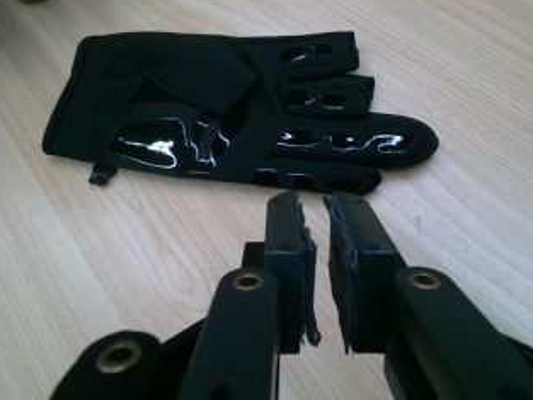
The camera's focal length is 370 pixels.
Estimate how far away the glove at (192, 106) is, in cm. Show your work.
Physical span ~ 19.8 cm
Opposite edges: (58, 101), (390, 114)
Apparent span = sqrt((390 - 58)**2 + (114 - 101)**2) = 332 px
Distance from the camera = focal length * physical span / apparent span = 370 * 19.8 / 332 = 22.1 cm
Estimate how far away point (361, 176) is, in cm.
18.5
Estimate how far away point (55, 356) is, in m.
0.178
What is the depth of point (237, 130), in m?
0.201
